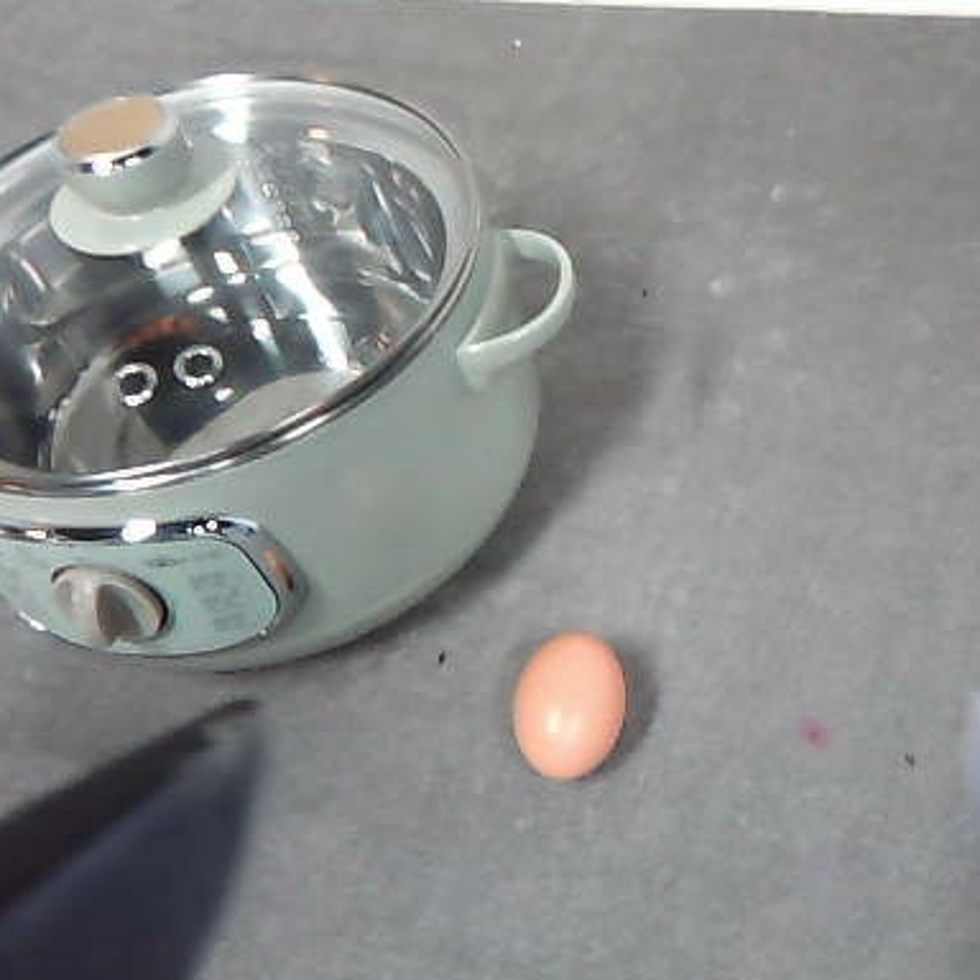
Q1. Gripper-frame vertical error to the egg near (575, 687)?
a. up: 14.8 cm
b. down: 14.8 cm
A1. b.

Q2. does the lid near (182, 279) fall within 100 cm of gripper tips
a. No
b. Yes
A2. b.

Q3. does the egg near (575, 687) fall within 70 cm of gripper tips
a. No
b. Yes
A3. b.

